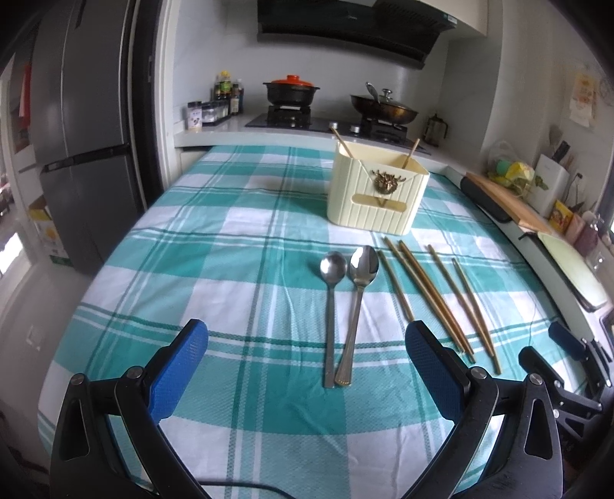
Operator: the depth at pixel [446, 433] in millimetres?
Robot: ~153mm
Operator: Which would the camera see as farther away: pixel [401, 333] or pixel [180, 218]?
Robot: pixel [180, 218]
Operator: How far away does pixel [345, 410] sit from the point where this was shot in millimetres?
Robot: ~180mm
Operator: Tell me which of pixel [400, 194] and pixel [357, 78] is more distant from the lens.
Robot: pixel [357, 78]
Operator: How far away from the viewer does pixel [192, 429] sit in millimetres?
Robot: ~146mm
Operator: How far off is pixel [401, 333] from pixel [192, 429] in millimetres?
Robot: ~242mm
